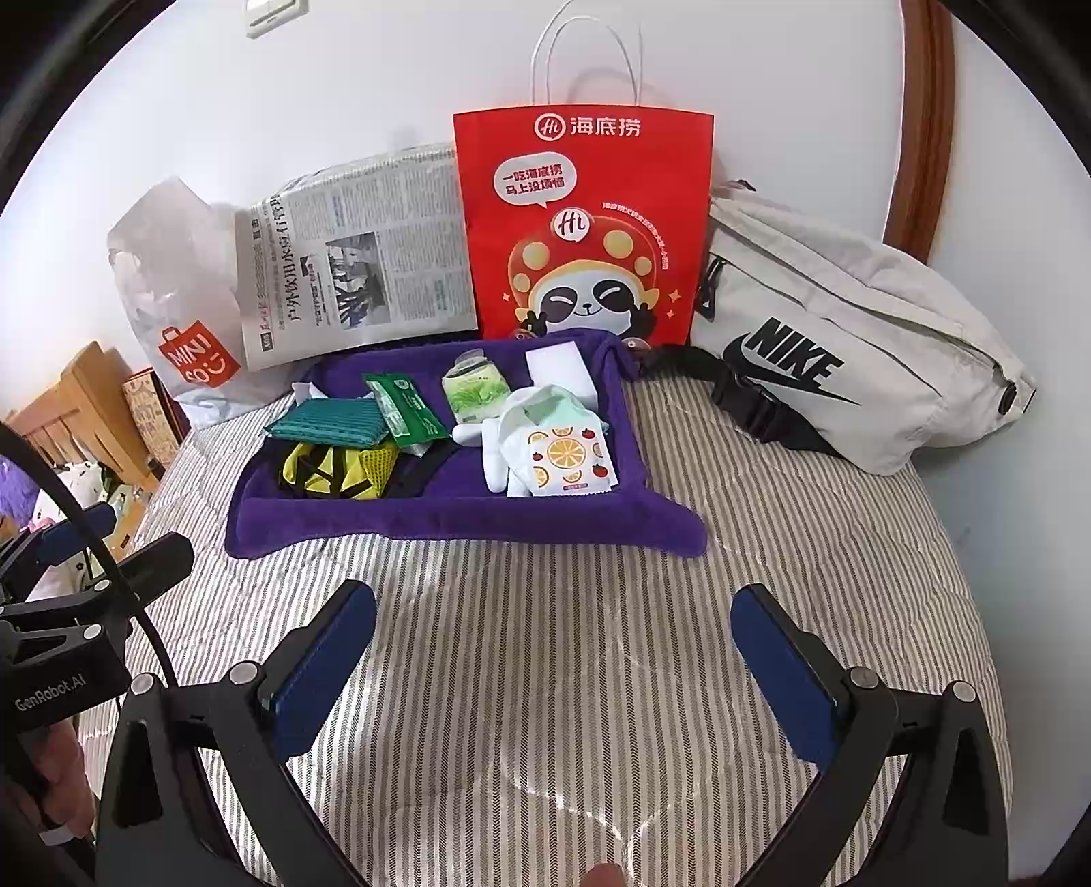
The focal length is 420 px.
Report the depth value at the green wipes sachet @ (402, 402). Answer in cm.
around 37.8 cm
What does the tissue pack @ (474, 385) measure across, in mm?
around 56 mm
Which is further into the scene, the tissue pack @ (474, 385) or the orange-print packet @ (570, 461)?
the tissue pack
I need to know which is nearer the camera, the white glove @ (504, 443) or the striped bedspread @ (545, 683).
the striped bedspread
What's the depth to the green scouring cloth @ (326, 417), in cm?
around 33.3 cm
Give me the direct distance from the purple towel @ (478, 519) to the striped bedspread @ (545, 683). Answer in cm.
around 12.2 cm
